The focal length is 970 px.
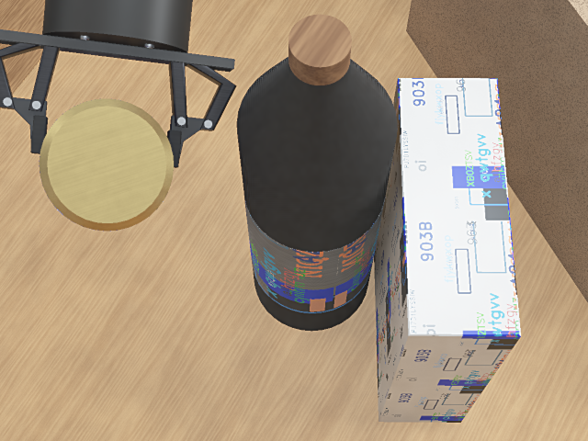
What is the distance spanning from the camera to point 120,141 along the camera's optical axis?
0.481 metres

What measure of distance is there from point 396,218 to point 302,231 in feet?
0.196

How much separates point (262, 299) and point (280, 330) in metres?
0.027

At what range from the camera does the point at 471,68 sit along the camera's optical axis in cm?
74.4

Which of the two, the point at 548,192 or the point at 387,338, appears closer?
the point at 387,338

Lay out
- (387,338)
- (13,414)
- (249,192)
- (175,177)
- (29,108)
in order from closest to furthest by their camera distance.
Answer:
(29,108) < (249,192) < (387,338) < (13,414) < (175,177)

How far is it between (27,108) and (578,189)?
0.372 m

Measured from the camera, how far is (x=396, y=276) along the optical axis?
57.3cm

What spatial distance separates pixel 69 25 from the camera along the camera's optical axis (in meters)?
0.502

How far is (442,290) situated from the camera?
1.699ft

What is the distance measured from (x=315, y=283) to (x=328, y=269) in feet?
0.078

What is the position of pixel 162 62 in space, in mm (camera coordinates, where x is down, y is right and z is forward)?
(-89, -74, 542)

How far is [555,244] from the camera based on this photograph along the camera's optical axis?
2.432 ft

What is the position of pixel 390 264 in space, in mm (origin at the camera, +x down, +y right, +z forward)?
(28, 61, 615)

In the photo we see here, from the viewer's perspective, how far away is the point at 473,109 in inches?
22.19

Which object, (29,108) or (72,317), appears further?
(72,317)

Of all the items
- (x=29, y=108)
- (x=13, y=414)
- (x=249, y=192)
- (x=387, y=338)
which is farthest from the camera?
(x=13, y=414)

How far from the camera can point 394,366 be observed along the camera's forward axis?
0.581 m

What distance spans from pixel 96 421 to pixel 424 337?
292 millimetres

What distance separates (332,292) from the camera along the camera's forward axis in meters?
0.653

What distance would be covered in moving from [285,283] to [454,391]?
0.130m

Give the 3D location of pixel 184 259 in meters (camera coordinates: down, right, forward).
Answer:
(0.030, -0.085, 0.748)
